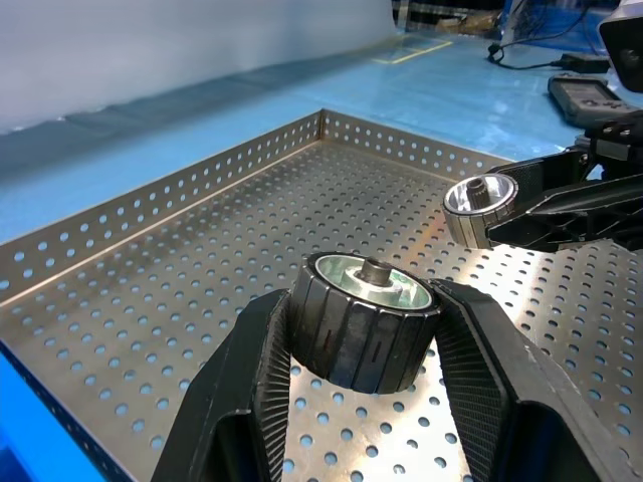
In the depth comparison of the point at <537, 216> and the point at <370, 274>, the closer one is the point at <370, 274>.
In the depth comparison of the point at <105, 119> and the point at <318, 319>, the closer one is the point at <318, 319>.
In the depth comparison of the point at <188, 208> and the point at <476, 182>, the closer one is the point at <476, 182>.
